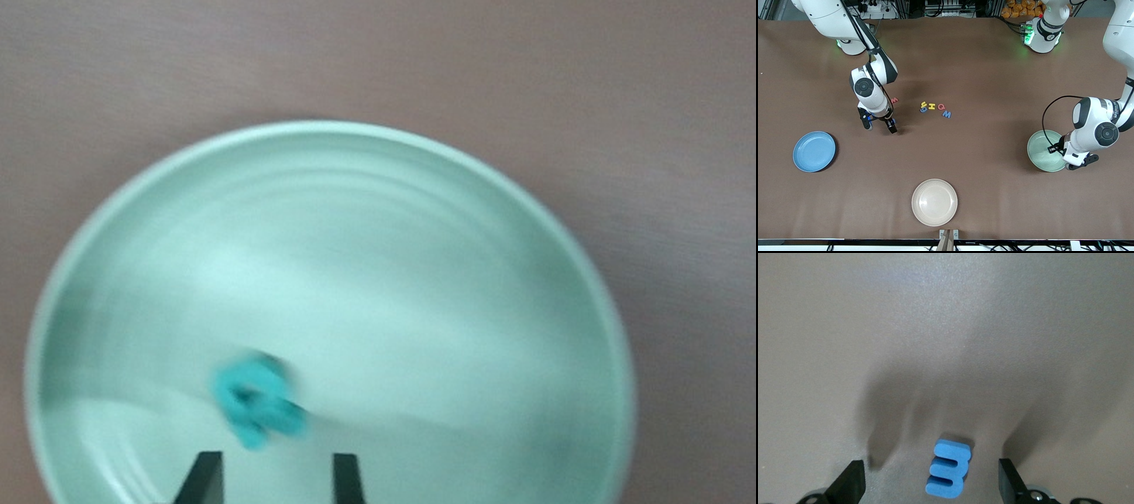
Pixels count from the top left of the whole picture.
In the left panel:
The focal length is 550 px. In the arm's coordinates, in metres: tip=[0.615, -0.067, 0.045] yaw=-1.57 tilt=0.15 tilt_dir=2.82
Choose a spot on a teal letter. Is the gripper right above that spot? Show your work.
Teal letter: pixel (257, 401)
Where the gripper would land: (287, 438)
Error right in the picture ≈ -0.010 m
Error up in the picture ≈ 0.015 m
Picture right, in the arm's axes = (cos(yaw), sin(yaw)) = (cos(-1.57), sin(-1.57)) = (0.001, -1.000)
Picture up, in the arm's axes = (-sin(yaw), cos(yaw)) = (1.000, 0.001)
Move = error right × picture right + error up × picture up = -0.010 × (0.001, -1.000) + 0.015 × (1.000, 0.001) = (0.015, 0.010) m
Target = tip + move = (0.615, -0.067) + (0.015, 0.010) = (0.630, -0.057) m
Distance to move = √(0.015² + 0.010²) = 0.018 m
Lined up (within 0.02 m)? 0.018 < 0.02, so yes
